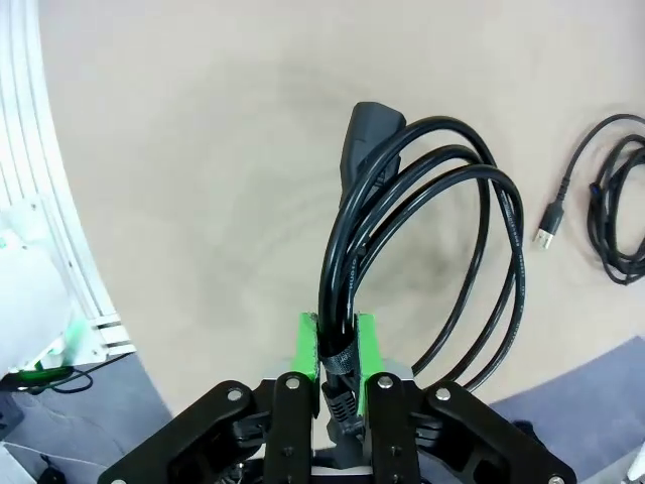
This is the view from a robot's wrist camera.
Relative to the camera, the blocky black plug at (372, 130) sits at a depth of 138 mm.
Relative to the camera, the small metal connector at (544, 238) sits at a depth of 244 mm.
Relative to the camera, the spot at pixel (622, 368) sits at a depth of 1456 mm.
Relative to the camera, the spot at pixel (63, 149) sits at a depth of 213 mm.
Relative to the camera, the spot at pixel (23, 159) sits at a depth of 347 mm.
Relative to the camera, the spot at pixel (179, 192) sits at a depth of 230 mm.
